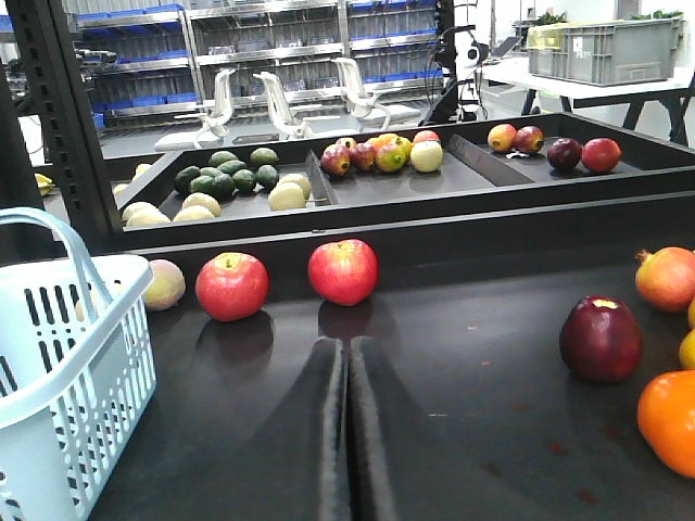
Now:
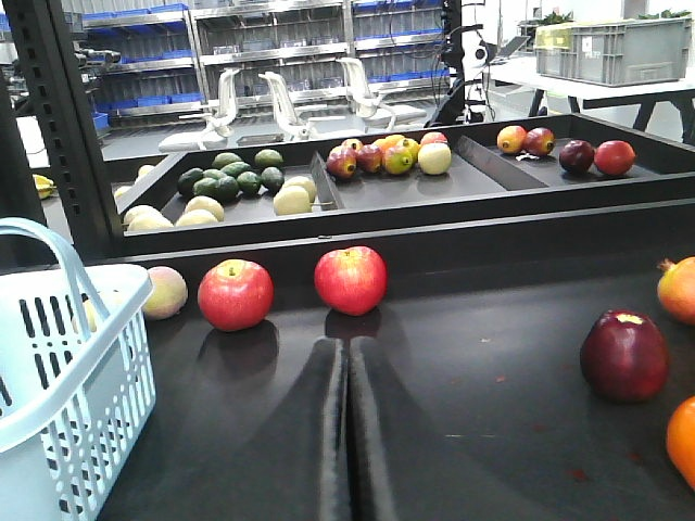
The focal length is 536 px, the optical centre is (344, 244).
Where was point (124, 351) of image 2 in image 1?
[126, 336]
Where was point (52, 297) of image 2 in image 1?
[56, 287]
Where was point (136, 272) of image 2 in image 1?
[137, 262]
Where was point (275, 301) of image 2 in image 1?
[270, 292]
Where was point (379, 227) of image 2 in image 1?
[371, 221]
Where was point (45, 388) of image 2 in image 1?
[48, 371]
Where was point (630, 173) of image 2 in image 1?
[615, 169]
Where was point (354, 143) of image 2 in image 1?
[348, 142]
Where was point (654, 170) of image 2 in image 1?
[638, 167]
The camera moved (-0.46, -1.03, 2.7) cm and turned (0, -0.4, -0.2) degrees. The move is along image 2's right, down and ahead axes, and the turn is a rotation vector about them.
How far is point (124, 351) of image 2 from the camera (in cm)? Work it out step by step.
Same point in image 1: (126, 336)
Lens distortion: small
Corrected for the turn = (126, 336) rotated by (0, 0.4, 0.2) degrees = (130, 335)
Shift in y = 335 - 351 = -16 px
Pixels from centre = 335 - 244 = 91 px
Depth = (focal length * move down - pixels from centre * move ahead) / shift = (536 * (-1.03) - 91 * 2.7) / (-16) = (-552.08 - 245.7) / (-16) = -797.78 / (-16) = 49.9 cm
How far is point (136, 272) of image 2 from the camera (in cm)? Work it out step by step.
Same point in image 1: (137, 262)
Lens distortion: small
Corrected for the turn = (137, 262) rotated by (0, 0.4, 0.2) degrees = (141, 261)
Shift in y = 261 - 272 = -11 px
Pixels from centre = 261 - 244 = 17 px
Depth = (focal length * move down - pixels from centre * move ahead) / shift = (536 * (-1.03) - 17 * 2.7) / (-11) = (-552.08 - 45.9) / (-11) = -597.98 / (-11) = 54.4 cm
